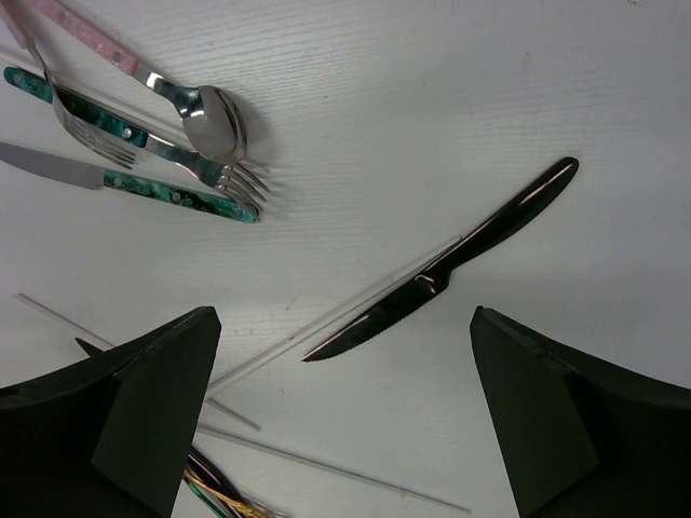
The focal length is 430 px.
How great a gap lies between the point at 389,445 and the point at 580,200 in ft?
0.699

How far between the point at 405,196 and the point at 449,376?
0.126 m

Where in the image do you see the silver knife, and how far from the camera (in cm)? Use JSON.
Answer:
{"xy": [54, 167], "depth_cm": 31.0}

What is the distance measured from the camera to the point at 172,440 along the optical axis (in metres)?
0.112

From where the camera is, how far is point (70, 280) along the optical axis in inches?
13.23

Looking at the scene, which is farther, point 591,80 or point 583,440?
point 591,80

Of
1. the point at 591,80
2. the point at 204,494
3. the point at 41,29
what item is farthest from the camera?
the point at 204,494

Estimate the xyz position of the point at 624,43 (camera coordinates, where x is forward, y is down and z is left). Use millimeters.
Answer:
(219, -111, -148)

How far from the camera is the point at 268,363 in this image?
0.318 m

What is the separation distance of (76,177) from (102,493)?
0.951ft

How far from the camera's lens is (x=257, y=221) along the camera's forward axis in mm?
288

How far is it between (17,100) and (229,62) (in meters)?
0.168

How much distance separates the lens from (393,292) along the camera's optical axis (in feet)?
0.921

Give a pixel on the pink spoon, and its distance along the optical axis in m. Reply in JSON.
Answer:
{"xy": [211, 119], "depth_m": 0.253}

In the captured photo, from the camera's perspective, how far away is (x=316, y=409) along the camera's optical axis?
0.320 m

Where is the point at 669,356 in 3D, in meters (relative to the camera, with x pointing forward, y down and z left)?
(0.255, 0.061, -0.200)

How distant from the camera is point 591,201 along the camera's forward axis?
24.3cm

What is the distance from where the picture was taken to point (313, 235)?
0.284 m

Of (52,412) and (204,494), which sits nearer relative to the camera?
(52,412)
